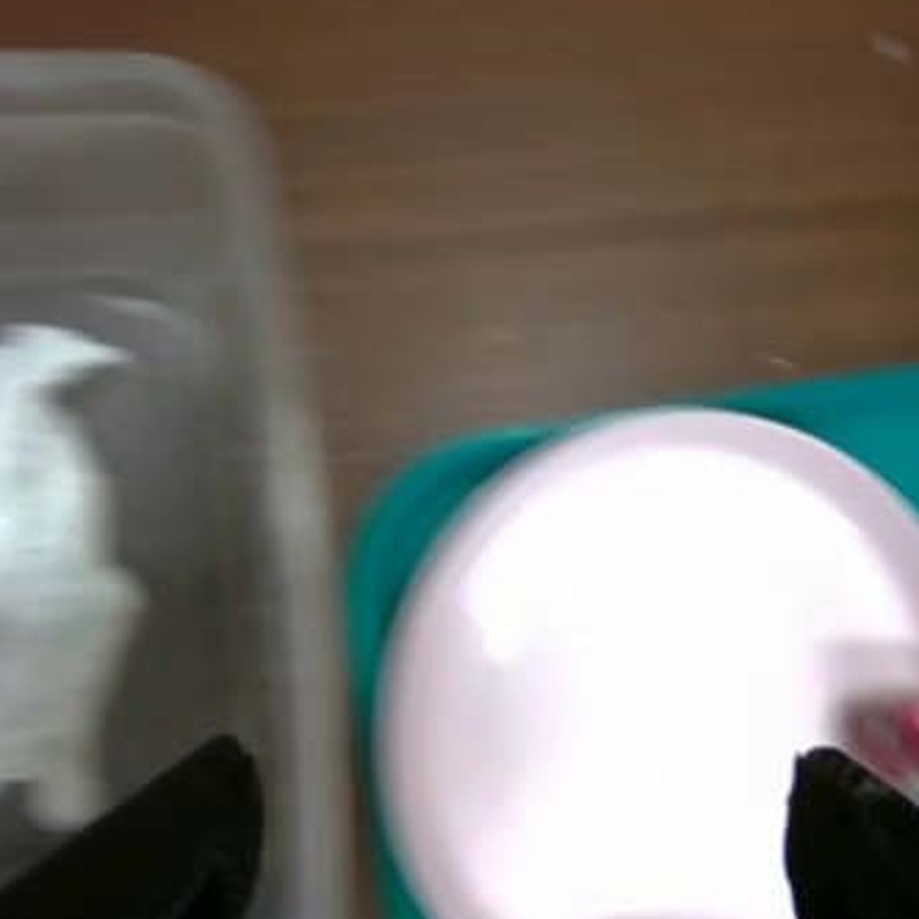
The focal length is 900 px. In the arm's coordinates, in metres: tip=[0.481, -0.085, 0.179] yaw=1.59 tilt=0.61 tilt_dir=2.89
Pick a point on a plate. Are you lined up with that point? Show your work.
Plate: pixel (687, 585)
Going straight down, the gripper lands at: (416, 659)
Gap right in the image ≈ 0.084 m
Gap up in the image ≈ 0.021 m
Image right, in the arm's axes = (cos(yaw), sin(yaw)) = (cos(1.59), sin(1.59)) = (-0.019, 1.000)
Image up, in the arm's axes = (-sin(yaw), cos(yaw)) = (-1.000, -0.019)
Move = gap right × image right + gap up × image up = 0.084 × (-0.019, 1.000) + 0.021 × (-1.000, -0.019) = (-0.023, 0.084) m
Target = tip + move = (0.481, -0.085) + (-0.023, 0.084) = (0.458, -0.001) m
Distance to move = √((-0.023)² + 0.084²) = 0.087 m
Lined up (within 0.02 m)? 0.087 ≥ 0.02, so no
